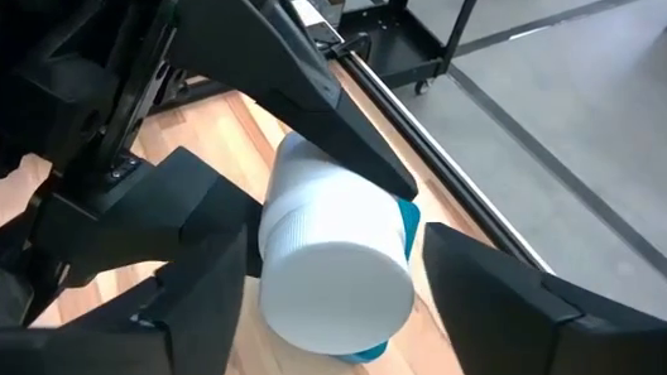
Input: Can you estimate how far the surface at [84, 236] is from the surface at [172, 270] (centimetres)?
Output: 5.6
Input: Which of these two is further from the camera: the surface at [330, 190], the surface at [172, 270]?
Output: surface at [330, 190]
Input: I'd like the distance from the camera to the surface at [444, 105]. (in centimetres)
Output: 193.3
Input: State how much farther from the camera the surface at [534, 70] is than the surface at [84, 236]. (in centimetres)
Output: 206.1
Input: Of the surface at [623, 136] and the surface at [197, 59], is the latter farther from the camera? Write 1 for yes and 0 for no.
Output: 0
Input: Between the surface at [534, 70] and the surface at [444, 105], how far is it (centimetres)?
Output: 62.6
